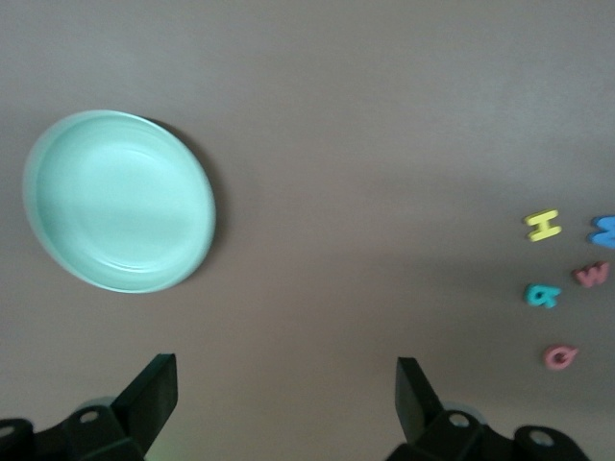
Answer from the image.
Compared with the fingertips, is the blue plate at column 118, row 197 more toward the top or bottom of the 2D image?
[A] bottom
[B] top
B

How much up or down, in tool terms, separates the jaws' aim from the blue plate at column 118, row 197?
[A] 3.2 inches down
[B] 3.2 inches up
B

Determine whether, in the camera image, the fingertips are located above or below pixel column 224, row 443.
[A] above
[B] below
A

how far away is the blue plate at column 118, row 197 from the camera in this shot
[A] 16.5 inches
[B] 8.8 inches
A

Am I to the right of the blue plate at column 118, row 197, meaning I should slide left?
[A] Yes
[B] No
A

